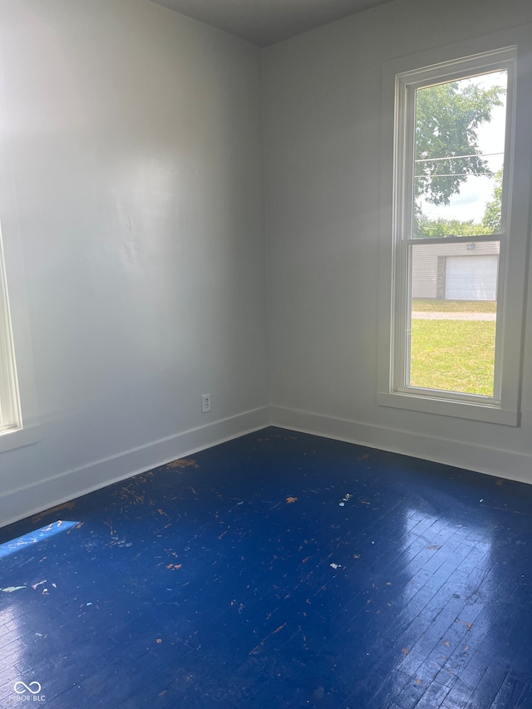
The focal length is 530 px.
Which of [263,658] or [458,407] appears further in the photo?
[458,407]

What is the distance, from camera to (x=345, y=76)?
331cm

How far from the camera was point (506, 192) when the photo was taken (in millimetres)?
2803

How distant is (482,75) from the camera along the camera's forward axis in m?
2.84

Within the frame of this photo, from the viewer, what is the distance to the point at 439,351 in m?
3.18

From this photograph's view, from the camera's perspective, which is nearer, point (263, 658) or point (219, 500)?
point (263, 658)

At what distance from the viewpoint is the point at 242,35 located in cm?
345

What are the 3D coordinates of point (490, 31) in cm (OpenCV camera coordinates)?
(116, -167, 273)

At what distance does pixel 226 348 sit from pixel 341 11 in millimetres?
2196

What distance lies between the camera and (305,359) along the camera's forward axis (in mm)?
3793

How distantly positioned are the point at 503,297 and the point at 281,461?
5.23ft

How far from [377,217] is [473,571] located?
209 cm

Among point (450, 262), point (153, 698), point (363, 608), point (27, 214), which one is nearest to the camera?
point (153, 698)

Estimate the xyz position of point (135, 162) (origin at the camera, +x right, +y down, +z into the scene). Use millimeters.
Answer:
(-735, -1084, 2979)

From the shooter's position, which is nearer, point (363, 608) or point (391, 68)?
point (363, 608)

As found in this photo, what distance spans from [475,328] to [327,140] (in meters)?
1.54

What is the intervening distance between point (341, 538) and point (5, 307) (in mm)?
1875

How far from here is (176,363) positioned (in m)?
3.31

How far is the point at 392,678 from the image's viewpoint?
156 cm

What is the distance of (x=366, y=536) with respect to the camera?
7.72 feet

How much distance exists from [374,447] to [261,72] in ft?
8.90

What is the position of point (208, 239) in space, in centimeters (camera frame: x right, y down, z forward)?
(-38, -75, 345)

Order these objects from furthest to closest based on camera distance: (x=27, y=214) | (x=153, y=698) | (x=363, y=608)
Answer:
(x=27, y=214), (x=363, y=608), (x=153, y=698)
